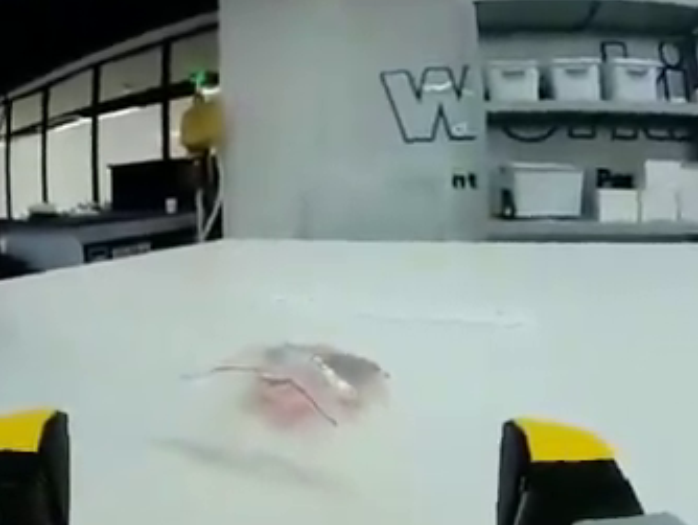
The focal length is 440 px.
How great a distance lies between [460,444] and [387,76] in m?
2.67

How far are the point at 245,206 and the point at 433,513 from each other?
109.08 inches

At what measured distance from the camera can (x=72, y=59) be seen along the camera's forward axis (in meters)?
3.59

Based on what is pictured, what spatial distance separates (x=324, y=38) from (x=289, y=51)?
24.6 centimetres

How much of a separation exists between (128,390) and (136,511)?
12.8 cm

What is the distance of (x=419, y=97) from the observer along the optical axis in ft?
8.37

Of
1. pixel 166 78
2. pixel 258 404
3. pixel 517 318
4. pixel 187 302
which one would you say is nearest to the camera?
pixel 258 404

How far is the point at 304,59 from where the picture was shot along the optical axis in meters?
2.59

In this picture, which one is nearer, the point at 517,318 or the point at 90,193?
the point at 517,318

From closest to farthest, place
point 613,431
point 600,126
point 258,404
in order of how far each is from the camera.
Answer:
point 613,431, point 258,404, point 600,126

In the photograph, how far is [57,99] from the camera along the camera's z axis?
389.2 cm

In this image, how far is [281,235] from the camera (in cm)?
278.9

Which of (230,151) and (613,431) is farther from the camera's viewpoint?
(230,151)

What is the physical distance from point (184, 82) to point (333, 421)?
3912 millimetres

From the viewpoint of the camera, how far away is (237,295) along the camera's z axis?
1.727ft

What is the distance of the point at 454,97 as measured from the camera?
249.6 cm

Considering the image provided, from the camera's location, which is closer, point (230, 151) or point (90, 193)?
point (230, 151)

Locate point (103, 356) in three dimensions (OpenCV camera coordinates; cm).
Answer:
(-19.3, 8.0, 31.2)

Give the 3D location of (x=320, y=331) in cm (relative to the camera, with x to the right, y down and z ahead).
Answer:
(-2.4, 6.2, 39.5)

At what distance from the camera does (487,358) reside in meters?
0.32

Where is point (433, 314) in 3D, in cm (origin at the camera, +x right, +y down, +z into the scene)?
(8.5, 5.2, 43.6)

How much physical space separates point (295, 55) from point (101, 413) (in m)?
2.77

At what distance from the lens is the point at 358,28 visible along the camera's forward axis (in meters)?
2.55
